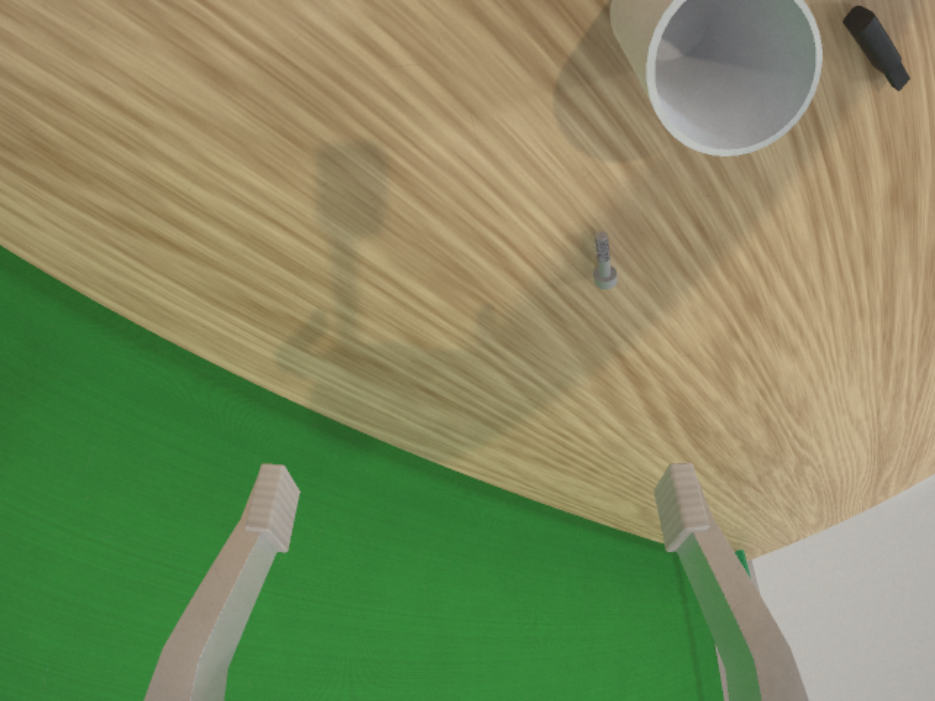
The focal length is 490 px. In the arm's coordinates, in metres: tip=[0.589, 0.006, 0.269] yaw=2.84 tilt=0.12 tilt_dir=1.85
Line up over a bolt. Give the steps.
Bolt: pixel (604, 267)
Spot straight below the gripper: (452, 144)
Offset right in the image ≈ 0.089 m
Offset up in the image ≈ -0.079 m
Image right, in the arm's axes = (cos(yaw), sin(yaw)) = (cos(2.84), sin(2.84)) = (-0.955, 0.297)
Image up, in the arm's axes = (-sin(yaw), cos(yaw)) = (-0.297, -0.955)
Move = offset right · image right + offset up · image up = 0.089 · (-0.955, 0.297) + (-0.079) · (-0.297, -0.955) = (-0.062, 0.102) m
Target = tip + move = (0.589, 0.006) + (-0.062, 0.102) = (0.527, 0.108) m
Distance to move = √((-0.062)² + 0.102²) = 0.119 m
Lined up before moving (within 0.02 m)? 0.119 ≥ 0.02, so no
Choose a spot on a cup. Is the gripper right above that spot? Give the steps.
Cup: pixel (722, 67)
Spot straight below the gripper: (452, 144)
Offset right in the image ≈ 0.120 m
Offset up in the image ≈ 0.059 m
Image right, in the arm's axes = (cos(yaw), sin(yaw)) = (cos(2.84), sin(2.84)) = (-0.955, 0.297)
Image up, in the arm's axes = (-sin(yaw), cos(yaw)) = (-0.297, -0.955)
Move = offset right · image right + offset up · image up = 0.120 · (-0.955, 0.297) + 0.059 · (-0.297, -0.955) = (-0.132, -0.021) m
Target = tip + move = (0.589, 0.006) + (-0.132, -0.021) = (0.457, -0.015) m
Distance to move = √((-0.132)² + (-0.021)²) = 0.134 m
Lined up (within 0.02 m)? 0.134 ≥ 0.02, so no
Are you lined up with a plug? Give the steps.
Plug: pixel (877, 46)
Spot straight below the gripper: (452, 144)
Offset right in the image ≈ 0.221 m
Offset up in the image ≈ 0.091 m
Image right, in the arm's axes = (cos(yaw), sin(yaw)) = (cos(2.84), sin(2.84)) = (-0.955, 0.297)
Image up, in the arm's axes = (-sin(yaw), cos(yaw)) = (-0.297, -0.955)
Move = offset right · image right + offset up · image up = 0.221 · (-0.955, 0.297) + 0.091 · (-0.297, -0.955) = (-0.238, -0.021) m
Target = tip + move = (0.589, 0.006) + (-0.238, -0.021) = (0.351, -0.015) m
Distance to move = √((-0.238)² + (-0.021)²) = 0.239 m
Lined up (within 0.02 m)? 0.239 ≥ 0.02, so no
